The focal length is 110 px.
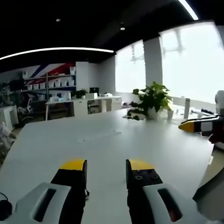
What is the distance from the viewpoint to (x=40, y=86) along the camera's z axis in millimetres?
4771

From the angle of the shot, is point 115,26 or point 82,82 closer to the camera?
point 115,26

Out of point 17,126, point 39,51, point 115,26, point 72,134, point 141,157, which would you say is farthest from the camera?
point 39,51

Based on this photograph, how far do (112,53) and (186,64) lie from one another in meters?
3.87

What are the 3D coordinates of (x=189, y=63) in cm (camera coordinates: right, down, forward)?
(190.5, -117.3, 186.6)

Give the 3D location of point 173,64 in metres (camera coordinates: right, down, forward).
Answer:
(1.655, -1.262, 2.282)

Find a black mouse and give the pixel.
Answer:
(2,210)

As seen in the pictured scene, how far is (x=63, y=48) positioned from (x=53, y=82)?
2.20m

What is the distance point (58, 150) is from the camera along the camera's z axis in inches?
19.01

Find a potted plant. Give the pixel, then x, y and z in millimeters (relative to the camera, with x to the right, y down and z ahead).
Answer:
(153,101), at (392, -99, 952)

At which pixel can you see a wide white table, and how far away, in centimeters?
[97, 141], 60.5 centimeters

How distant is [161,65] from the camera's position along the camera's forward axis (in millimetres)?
2575

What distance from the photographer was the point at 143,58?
10.693 ft

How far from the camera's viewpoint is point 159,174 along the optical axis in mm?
322

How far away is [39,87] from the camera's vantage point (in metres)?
4.78

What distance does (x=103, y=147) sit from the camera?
546 millimetres

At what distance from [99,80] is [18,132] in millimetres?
5283

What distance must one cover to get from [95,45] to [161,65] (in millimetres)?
3118

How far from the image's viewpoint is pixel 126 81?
4.25m

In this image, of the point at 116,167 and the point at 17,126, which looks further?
the point at 17,126
